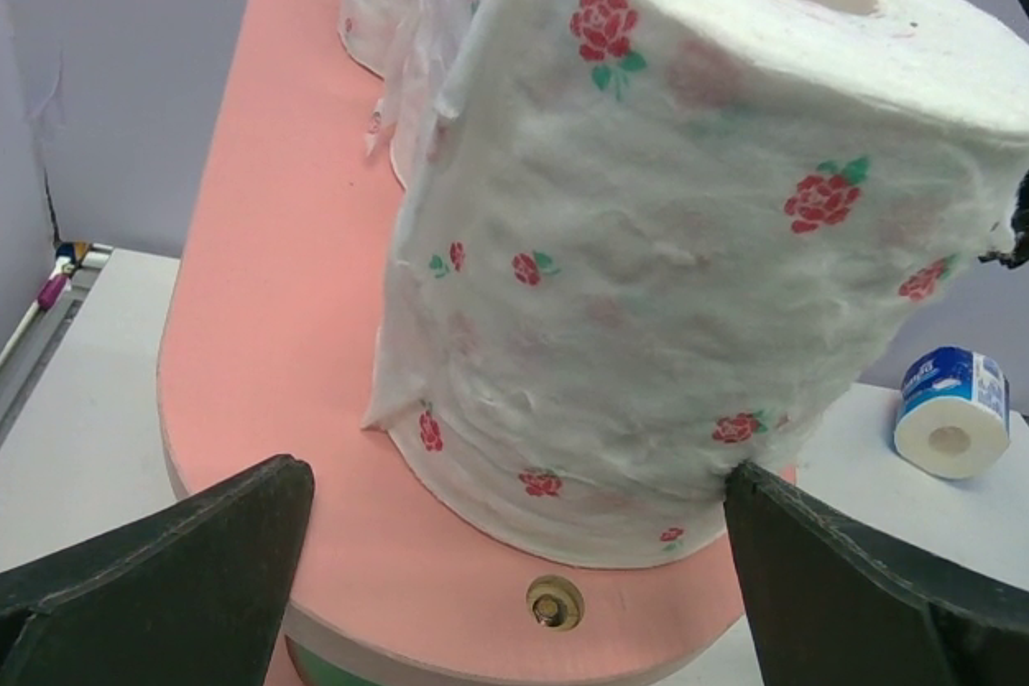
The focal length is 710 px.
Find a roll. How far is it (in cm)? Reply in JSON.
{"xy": [724, 163], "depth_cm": 9.2}
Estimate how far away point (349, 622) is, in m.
0.14
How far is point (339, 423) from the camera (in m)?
0.17
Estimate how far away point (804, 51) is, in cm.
8.4
